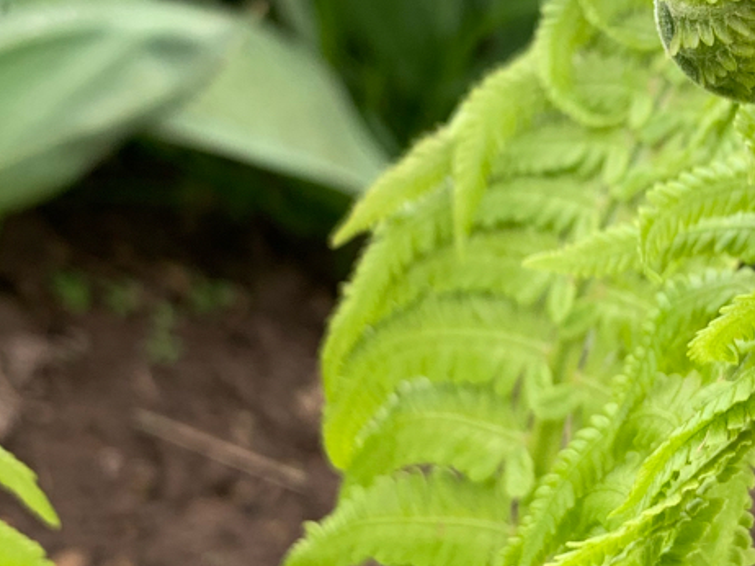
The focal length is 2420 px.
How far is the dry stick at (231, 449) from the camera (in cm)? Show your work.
Edge pixels: (132, 415), (309, 485)
Physical size ≈ 8.2 cm
Size in pixels = √((309 - 132)² + (485 - 415)²) = 190 px
Depth = focal length · physical size / size in pixels = 2420 · 8.2 / 190 = 104.4 cm
